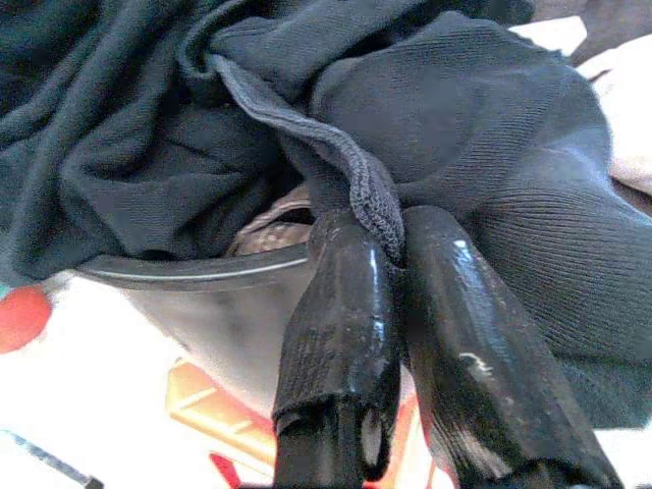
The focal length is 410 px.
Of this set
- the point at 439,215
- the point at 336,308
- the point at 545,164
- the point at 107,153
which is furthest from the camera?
the point at 107,153

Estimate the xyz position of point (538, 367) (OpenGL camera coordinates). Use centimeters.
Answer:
(2.8, -1.7, -5.5)

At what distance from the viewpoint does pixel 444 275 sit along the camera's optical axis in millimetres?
66

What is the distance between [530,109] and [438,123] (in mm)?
25

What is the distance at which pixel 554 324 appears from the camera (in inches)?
3.67

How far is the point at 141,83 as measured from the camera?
0.143 m

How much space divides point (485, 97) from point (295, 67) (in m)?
0.057

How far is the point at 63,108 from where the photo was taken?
13.9 centimetres

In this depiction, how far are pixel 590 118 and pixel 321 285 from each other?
0.350ft

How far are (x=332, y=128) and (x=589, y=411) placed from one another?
0.086 metres

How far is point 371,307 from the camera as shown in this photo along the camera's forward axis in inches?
2.38

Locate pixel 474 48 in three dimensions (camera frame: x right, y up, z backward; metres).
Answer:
(0.043, 0.057, -0.121)

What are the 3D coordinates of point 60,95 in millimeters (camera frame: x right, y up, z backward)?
(-94, 52, -146)

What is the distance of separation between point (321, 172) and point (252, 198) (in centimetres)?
5.5

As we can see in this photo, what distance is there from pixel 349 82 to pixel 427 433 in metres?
0.096

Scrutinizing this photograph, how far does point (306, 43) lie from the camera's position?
0.419ft

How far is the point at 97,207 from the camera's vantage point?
0.143m

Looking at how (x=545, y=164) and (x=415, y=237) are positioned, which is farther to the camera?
(x=545, y=164)

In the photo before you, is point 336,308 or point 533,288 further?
point 533,288

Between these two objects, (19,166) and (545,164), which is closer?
(545,164)

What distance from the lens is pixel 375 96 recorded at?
12.0 centimetres

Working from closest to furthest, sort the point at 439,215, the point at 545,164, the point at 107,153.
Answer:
the point at 439,215 → the point at 545,164 → the point at 107,153

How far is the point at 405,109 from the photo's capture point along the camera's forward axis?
0.119 meters
